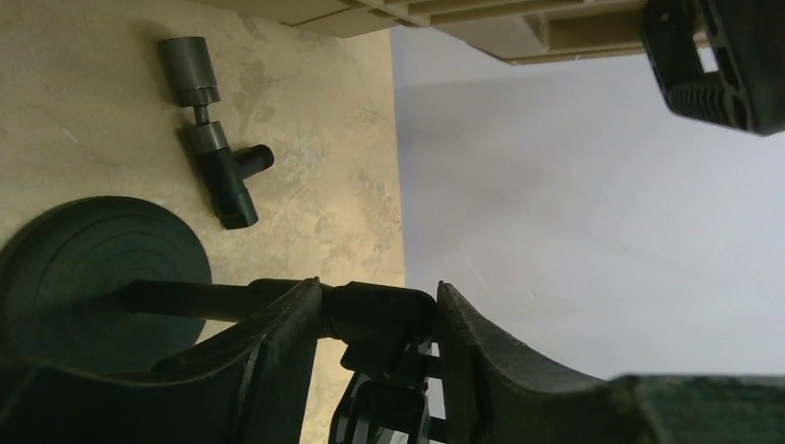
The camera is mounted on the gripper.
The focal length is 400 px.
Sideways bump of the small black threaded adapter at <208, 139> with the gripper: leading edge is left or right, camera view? Left
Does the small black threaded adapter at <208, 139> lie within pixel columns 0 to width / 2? Yes
